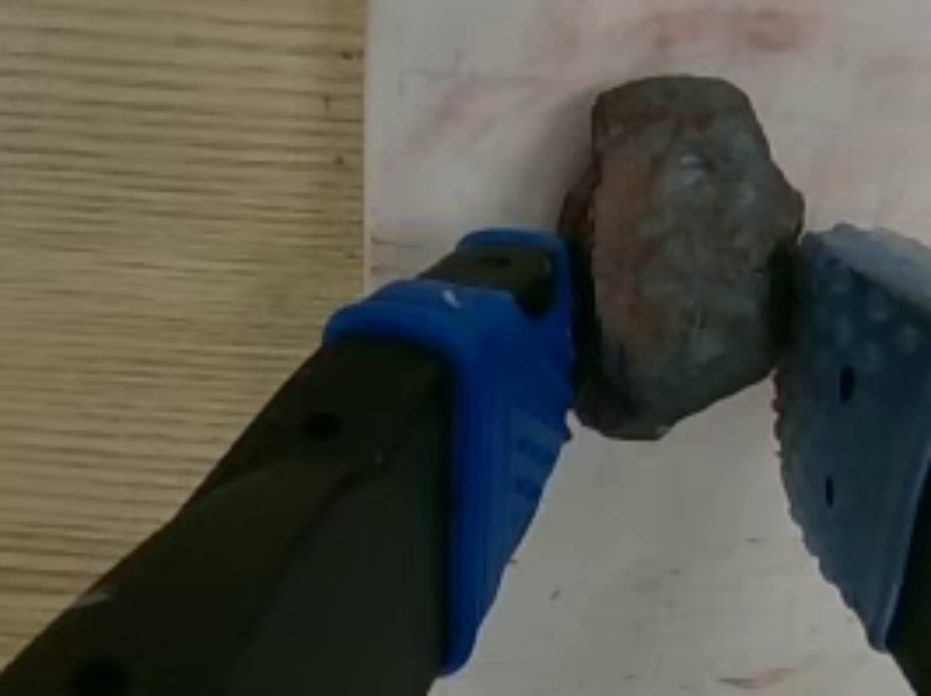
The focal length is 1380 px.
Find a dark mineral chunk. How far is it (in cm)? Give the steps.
Pixel: (677, 218)
Endpoints: (579, 258), (789, 258)
Size in the image = 789 - 579 = 210 px
True size ~ 1.9 cm
Distance from the camera = focal length * true size / size in the image = 1380 * 1.9 / 210 = 12.5 cm
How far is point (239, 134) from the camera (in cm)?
12.5
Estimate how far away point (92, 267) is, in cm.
13.2
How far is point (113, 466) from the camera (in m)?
0.145
